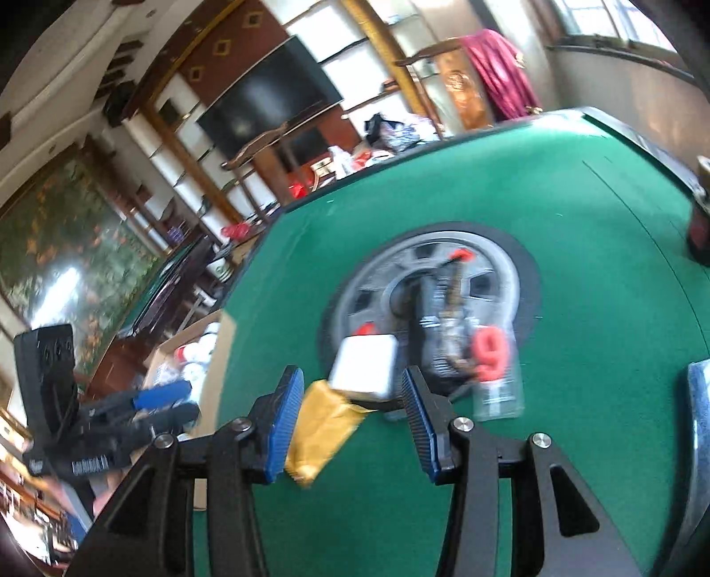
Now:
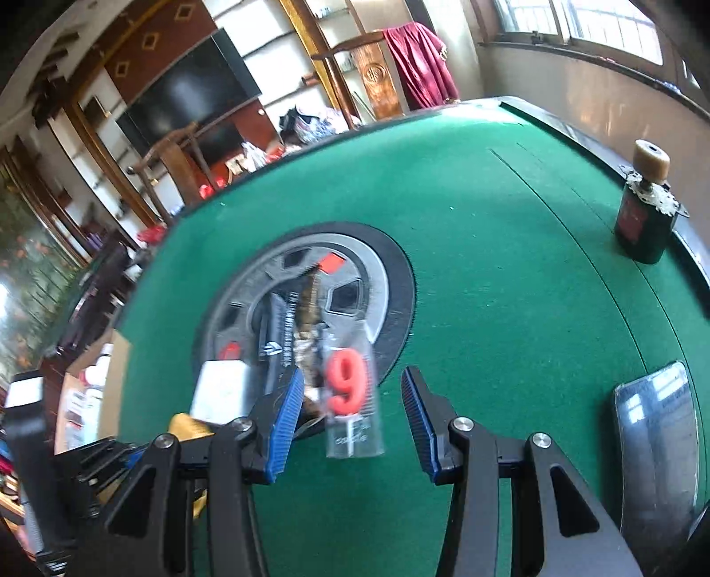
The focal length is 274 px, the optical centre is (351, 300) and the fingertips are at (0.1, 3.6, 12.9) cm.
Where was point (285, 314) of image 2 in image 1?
[434, 295]
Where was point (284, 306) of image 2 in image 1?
[433, 288]
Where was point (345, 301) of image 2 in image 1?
[479, 288]
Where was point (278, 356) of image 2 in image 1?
[437, 329]
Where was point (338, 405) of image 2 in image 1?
[484, 372]
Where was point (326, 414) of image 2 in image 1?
[472, 381]
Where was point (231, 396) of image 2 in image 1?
[379, 365]
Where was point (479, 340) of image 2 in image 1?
[591, 324]
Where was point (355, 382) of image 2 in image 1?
[500, 354]
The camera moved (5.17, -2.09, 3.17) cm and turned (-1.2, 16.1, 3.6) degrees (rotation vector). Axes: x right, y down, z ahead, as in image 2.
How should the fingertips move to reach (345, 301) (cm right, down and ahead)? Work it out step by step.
Same point in image 1: (479, 288)
Lens distortion: too large to triangulate
Depth ≈ 21.8 cm
Right of the camera = (x − centre x) × depth ÷ focal length = (345 − 351) × 21.8 ÷ 274 = -0.5 cm
Down from the camera = (y − centre y) × depth ÷ focal length = (301 − 300) × 21.8 ÷ 274 = 0.1 cm
Offset = (right, down, depth) − fingertips = (-0.5, 0.1, 21.8) − (0.1, 3.6, 12.9) = (-0.6, -3.5, 8.9) cm
If I closed now, would that point be between the fingertips? no
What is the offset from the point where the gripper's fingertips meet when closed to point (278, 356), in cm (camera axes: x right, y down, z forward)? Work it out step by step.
Same point in image 1: (437, 329)
Lens distortion: small
Corrected for the turn = (437, 329) rotated by (1.2, -16.1, -3.6) degrees = (359, 319)
Shift in x = 359 − 278 = 81 px
Pixels from centre = 359 − 351 = 8 px
Depth = (focal length × move right − pixels from centre × move ahead) ÷ shift = (274 × 5.17 − 8 × 3.17) ÷ 81 = (1416.58 − 25.36) ÷ 81 = 1391.22 ÷ 81 = 17.2 cm
Right of the camera ≈ -4.8 cm
Down from the camera ≈ 3.7 cm
Offset = (right, down, depth) − fingertips = (-4.8, 3.7, 17.2) − (0.1, 3.6, 12.9) = (-4.9, 0.1, 4.3) cm
If I closed now, would that point be between the fingertips? no
